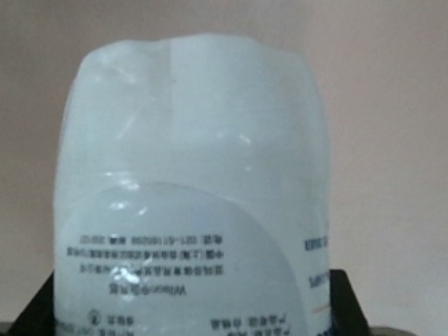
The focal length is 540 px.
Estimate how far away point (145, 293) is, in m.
0.11
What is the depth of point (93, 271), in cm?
11.8
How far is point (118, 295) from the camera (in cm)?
11.4
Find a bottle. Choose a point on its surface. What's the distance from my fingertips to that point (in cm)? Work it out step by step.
Where the fingertips would meet: at (200, 309), depth ≈ 16.4 cm
Bottle: at (194, 291), depth ≈ 11.3 cm
Forward = object depth − fingertip depth = 11.3 − 16.4 = -5.1 cm
Right of the fingertips ≈ 0.2 cm
Down from the fingertips ≈ -2.3 cm
Straight-line distance = √(forward² + right² + down²) = √((-5.1)² + 0.2² + (-2.3)²) = 5.6 cm
